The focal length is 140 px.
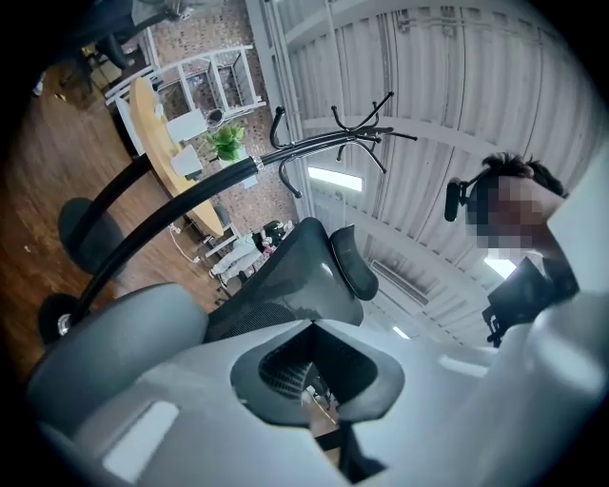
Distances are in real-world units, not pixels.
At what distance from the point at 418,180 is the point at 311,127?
1932 millimetres

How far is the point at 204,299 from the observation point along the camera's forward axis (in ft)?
4.528

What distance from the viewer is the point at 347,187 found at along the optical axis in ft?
6.328

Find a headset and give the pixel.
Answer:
(453,202)

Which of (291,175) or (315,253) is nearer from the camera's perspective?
(315,253)

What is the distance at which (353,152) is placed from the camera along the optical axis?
80.13 inches

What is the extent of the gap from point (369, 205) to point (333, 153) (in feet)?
3.714

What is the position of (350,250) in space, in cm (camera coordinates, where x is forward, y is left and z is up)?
(55.1, -16.2, -2.0)

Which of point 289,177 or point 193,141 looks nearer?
point 193,141

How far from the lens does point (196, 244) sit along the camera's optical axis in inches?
82.74

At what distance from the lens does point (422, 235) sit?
1.882 meters

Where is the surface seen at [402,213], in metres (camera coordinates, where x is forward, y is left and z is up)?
(1.994, -1.446, 0.503)

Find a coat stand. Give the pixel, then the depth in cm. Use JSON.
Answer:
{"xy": [333, 143], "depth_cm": 42.3}

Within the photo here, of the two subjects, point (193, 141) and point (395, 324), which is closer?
point (193, 141)

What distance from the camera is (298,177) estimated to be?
119.14 inches

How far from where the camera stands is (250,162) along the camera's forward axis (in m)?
0.314

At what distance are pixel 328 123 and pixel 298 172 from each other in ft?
4.224

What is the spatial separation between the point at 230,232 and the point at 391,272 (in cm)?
338.3

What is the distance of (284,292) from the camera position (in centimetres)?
37.6
